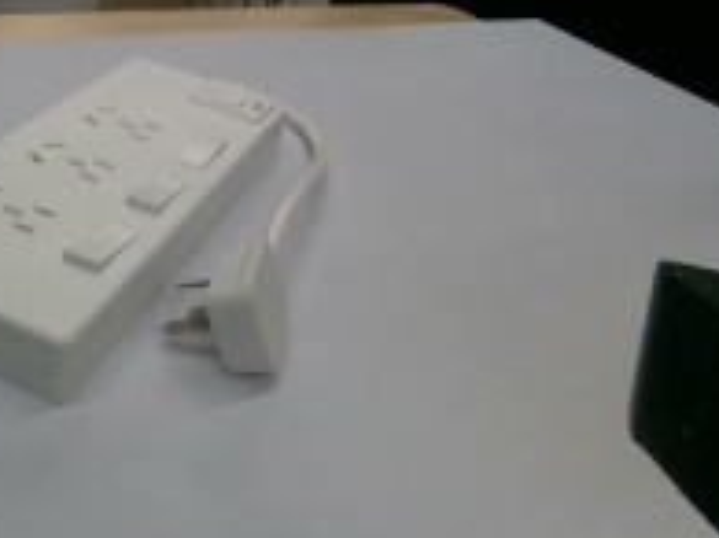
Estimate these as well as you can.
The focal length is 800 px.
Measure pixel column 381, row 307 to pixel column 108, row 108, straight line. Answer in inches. approx. 5.9 inches
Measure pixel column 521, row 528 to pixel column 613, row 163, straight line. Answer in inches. approx. 12.3 inches
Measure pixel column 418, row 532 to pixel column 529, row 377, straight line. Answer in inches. approx. 3.8 inches
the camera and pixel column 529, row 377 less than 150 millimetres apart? no
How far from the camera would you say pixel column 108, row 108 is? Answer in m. approx. 0.346 metres
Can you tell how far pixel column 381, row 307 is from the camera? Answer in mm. approx. 324 millimetres
